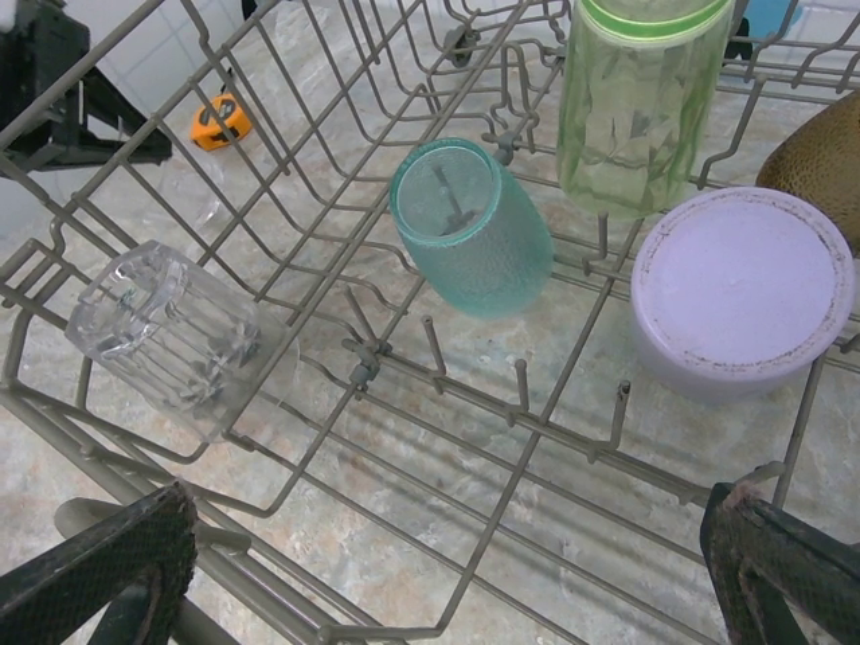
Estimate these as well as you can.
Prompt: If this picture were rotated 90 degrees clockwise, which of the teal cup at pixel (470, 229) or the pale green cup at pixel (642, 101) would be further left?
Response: the teal cup

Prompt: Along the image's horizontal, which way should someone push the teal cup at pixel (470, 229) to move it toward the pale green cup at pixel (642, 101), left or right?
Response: right

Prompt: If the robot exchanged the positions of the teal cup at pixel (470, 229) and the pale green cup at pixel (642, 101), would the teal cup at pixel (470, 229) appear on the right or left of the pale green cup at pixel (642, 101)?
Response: right

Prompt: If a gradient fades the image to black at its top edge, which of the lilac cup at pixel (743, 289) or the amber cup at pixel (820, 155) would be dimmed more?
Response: the amber cup

